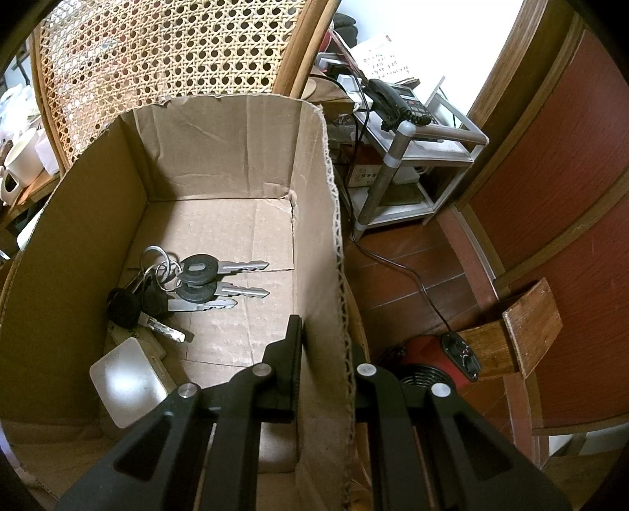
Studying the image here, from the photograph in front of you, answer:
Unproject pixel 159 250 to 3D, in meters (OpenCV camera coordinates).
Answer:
(-0.130, -0.010, 0.175)

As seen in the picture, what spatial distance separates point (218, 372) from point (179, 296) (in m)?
0.064

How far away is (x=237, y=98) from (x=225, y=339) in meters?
0.172

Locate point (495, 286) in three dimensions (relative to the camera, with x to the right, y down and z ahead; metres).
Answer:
(0.723, 0.099, 0.763)

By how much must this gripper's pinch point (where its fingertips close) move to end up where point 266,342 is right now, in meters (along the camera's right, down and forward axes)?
(-0.034, 0.021, 0.034)

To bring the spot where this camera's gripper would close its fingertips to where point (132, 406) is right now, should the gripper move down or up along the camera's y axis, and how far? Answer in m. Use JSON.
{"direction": "down", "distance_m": 0.053}

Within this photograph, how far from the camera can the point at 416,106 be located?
1.758 ft

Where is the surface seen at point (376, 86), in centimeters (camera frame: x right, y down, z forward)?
(16.8, -46.7, 50.5)

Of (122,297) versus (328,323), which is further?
(122,297)

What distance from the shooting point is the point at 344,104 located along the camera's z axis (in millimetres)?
361

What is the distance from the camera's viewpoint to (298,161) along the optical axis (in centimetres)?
17.8

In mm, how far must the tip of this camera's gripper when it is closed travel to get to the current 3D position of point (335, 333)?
52

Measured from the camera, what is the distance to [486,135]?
548mm

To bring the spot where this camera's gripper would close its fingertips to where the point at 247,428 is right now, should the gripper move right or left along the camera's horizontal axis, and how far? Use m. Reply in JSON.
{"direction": "left", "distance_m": 0.019}

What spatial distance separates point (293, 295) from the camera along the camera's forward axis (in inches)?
7.03

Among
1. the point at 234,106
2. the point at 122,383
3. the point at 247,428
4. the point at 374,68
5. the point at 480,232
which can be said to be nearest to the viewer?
the point at 247,428

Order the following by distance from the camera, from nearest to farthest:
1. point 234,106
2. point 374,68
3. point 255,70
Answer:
point 234,106 < point 255,70 < point 374,68

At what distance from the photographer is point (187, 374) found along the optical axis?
143 mm

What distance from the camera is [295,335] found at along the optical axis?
0.105 m

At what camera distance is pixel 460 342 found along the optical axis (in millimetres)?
452

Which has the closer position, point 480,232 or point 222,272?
point 222,272

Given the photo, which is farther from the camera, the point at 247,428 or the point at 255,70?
the point at 255,70

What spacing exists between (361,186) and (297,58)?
64.7 cm

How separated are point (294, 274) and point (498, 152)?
88.5 cm

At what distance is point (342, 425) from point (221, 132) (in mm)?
194

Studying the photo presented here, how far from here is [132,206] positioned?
17.3 cm

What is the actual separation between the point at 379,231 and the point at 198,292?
70.7 centimetres
